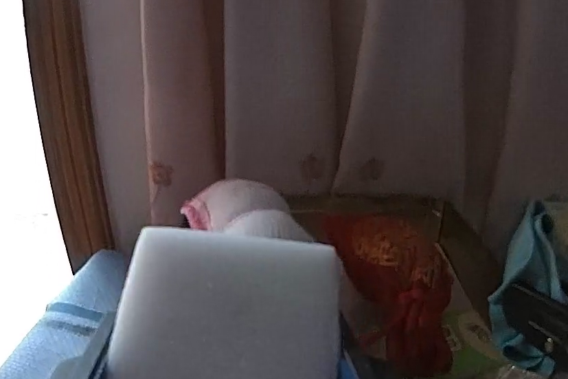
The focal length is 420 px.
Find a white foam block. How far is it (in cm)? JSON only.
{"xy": [225, 333], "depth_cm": 10.4}
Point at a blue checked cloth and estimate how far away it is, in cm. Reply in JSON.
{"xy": [61, 336], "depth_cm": 27.6}
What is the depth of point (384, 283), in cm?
21.2
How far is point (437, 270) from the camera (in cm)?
20.8
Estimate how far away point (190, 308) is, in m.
0.107
